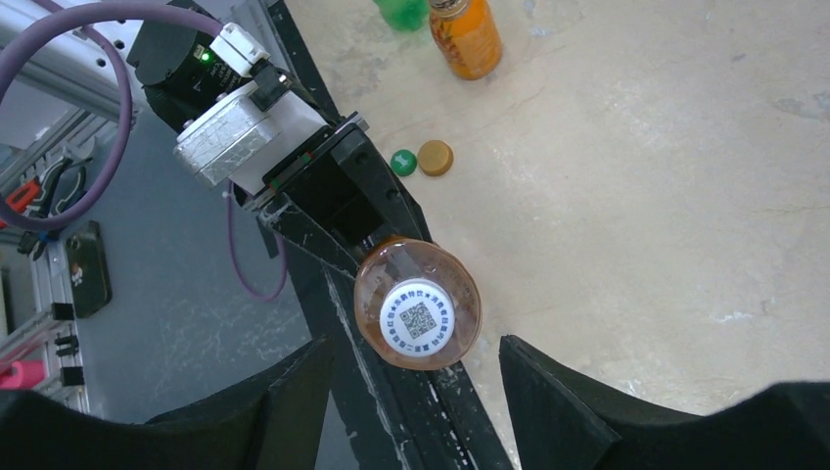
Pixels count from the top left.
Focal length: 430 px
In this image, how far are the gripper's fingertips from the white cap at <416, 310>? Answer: Something like 0.8 in.
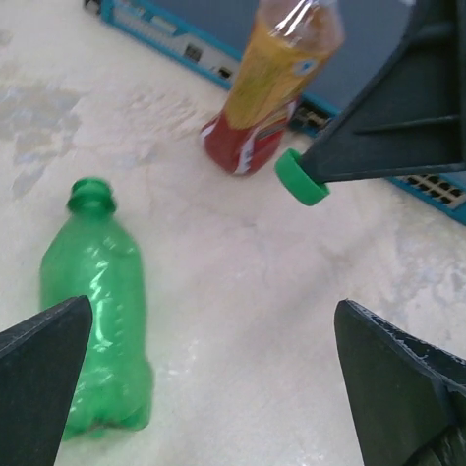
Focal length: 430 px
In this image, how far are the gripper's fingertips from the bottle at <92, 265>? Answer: Something like 4.6 in.
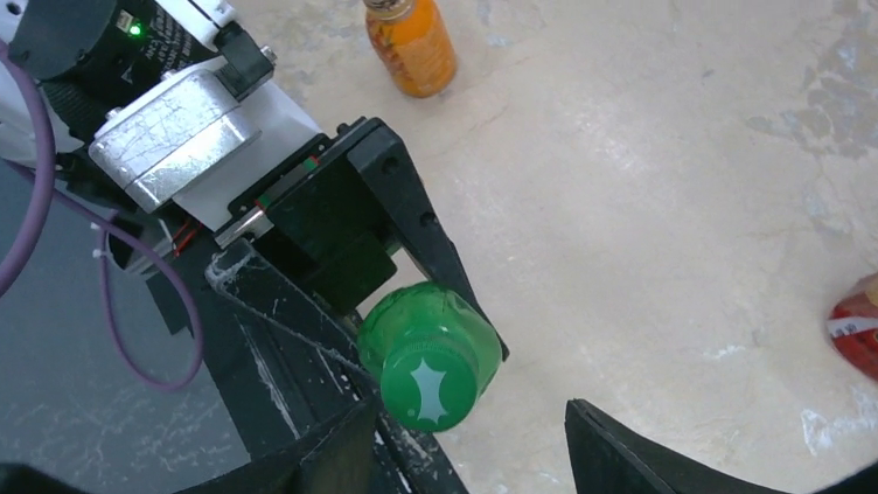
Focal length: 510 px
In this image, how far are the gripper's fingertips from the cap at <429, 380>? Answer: Something like 0.6 in.
